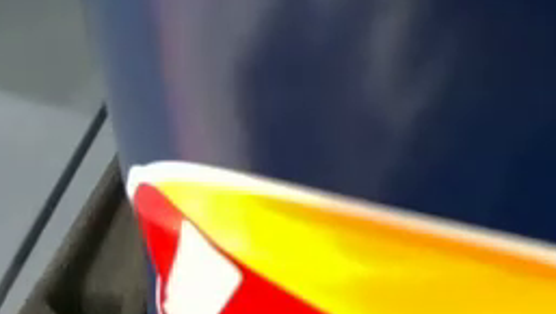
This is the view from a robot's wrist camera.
camera to pixel x=20, y=276 distance pls
Report lengths in metres.
=> 0.239
How much distance separates the camera from pixel x=18, y=120 (metres)?
=> 0.279
For the log: distance between pixel x=18, y=120 and pixel x=20, y=276 (metres)?
=> 0.069
Compute the depth of pixel x=9, y=5 in camera coordinates. Report lengths in metres.
=> 0.316
What's the camera depth reading for pixel x=65, y=133 (metres)?
=> 0.277
Distance, pixel x=9, y=5 to pixel x=65, y=133 (metres)?
=> 0.080
